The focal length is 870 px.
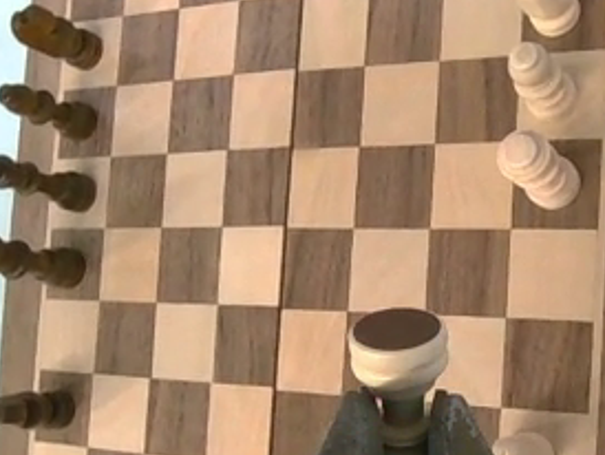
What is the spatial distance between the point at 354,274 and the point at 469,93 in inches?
3.00

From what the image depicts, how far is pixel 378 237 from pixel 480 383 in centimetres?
6.5

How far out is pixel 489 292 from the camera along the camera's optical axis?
290 millimetres

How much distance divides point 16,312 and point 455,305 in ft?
0.668

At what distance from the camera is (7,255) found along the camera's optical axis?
347 millimetres

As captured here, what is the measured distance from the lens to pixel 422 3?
1.050 ft

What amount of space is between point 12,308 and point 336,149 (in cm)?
16.9

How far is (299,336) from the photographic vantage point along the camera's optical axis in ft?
1.057

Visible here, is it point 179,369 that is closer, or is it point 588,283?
point 588,283

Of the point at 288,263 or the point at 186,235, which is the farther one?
the point at 186,235

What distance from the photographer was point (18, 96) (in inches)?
14.15

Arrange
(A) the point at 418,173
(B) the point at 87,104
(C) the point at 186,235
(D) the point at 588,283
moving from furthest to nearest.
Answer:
1. (B) the point at 87,104
2. (C) the point at 186,235
3. (A) the point at 418,173
4. (D) the point at 588,283

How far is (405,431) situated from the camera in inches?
5.26

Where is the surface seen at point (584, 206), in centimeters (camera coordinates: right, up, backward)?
(9.3, 0.7, -27.9)

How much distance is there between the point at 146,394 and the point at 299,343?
0.237 ft

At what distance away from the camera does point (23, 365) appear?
389 millimetres

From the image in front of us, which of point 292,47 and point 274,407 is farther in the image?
point 292,47

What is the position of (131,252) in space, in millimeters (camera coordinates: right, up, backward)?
(-69, -11, -368)

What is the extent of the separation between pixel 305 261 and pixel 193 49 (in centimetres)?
10.5

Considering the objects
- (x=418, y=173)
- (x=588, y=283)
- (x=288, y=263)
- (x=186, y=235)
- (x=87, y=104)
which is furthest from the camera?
(x=87, y=104)

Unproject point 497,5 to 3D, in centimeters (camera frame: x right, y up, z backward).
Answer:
(6.9, 7.8, -30.5)

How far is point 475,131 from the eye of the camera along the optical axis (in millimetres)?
302

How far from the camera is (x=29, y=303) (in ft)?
1.285
